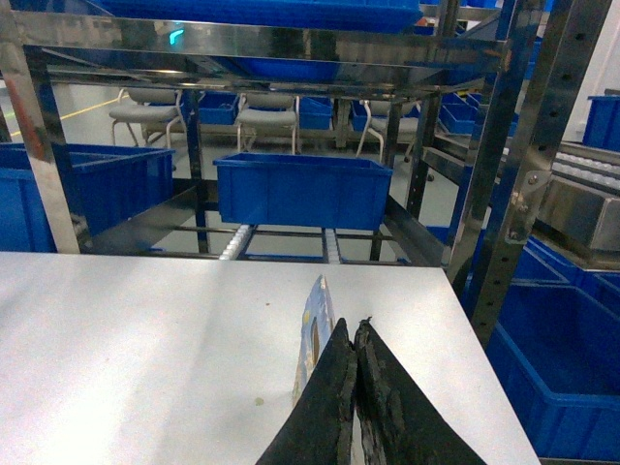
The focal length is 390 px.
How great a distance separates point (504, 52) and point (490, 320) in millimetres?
472

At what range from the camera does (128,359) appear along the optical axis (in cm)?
44.3

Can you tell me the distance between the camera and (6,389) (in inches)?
15.78

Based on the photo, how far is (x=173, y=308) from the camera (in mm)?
530

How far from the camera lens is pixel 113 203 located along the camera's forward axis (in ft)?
3.135

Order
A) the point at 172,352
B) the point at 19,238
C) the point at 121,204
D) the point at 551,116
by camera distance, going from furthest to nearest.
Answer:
1. the point at 121,204
2. the point at 19,238
3. the point at 551,116
4. the point at 172,352

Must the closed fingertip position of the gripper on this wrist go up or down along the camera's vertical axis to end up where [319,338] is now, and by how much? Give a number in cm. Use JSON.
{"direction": "down", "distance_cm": 5.0}

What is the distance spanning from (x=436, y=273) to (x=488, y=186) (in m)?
0.159

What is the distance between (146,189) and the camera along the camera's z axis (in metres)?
1.157

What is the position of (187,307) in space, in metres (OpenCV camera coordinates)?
(-0.181, 0.093, 0.534)

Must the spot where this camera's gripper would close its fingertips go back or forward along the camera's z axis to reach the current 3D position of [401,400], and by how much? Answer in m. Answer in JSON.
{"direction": "back", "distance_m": 0.029}

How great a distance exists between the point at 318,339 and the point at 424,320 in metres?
0.286

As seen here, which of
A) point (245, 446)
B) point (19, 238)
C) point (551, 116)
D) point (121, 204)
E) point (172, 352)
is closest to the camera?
point (245, 446)

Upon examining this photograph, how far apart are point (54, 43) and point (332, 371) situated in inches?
23.34

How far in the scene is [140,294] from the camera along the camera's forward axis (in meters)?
0.554

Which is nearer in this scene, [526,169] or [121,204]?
[526,169]

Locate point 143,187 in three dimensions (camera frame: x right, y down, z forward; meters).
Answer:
(-0.511, -0.154, 1.131)

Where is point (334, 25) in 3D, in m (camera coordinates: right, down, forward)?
(0.020, -0.278, 0.502)

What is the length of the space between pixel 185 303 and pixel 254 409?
0.686ft

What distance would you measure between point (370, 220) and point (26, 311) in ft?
2.545

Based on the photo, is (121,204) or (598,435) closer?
(598,435)

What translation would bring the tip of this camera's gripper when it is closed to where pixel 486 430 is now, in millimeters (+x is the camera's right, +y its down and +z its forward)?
(157, 166, 282)

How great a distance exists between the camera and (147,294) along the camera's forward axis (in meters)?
0.557

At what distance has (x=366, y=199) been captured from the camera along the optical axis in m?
1.039

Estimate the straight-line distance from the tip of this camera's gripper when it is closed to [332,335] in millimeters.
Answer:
11

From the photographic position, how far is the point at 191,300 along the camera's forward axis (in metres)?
0.547

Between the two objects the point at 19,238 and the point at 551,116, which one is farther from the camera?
the point at 19,238
